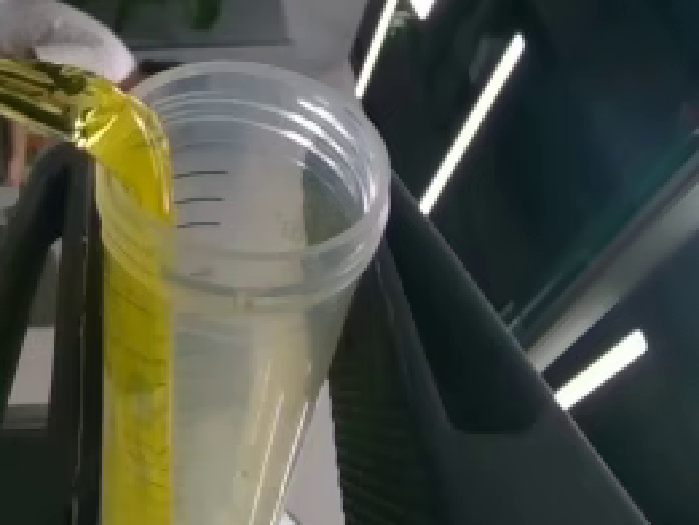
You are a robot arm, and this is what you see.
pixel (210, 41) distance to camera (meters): 3.37
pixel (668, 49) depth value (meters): 4.02
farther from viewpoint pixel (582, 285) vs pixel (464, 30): pixel (464, 30)
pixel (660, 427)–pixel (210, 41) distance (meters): 2.68
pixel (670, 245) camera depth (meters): 3.92
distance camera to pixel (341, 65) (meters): 4.01
